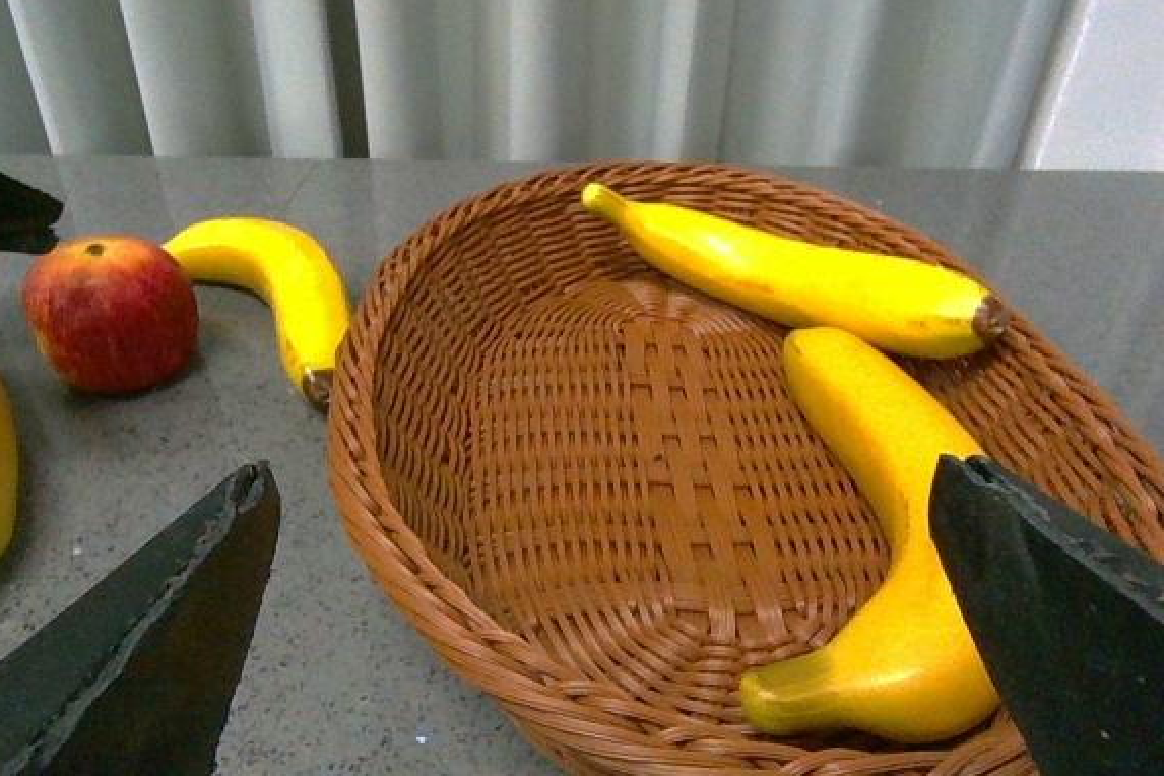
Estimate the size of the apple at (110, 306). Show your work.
Actual size ≈ 7.2 cm
Edge pixels: (95, 236), (128, 391)
Size in pixels = sqrt((128 - 95)^2 + (391 - 236)^2) = 158 px
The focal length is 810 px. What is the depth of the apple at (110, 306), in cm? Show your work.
Depth = focal length * actual size / size in pixels = 810 * 7.2 / 158 = 36.9 cm
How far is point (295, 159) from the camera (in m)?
0.643
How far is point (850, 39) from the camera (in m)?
0.614
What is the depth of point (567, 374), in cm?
36.8
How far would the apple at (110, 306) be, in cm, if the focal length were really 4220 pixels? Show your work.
Depth = focal length * actual size / size in pixels = 4220 * 7.2 / 158 = 192.3 cm
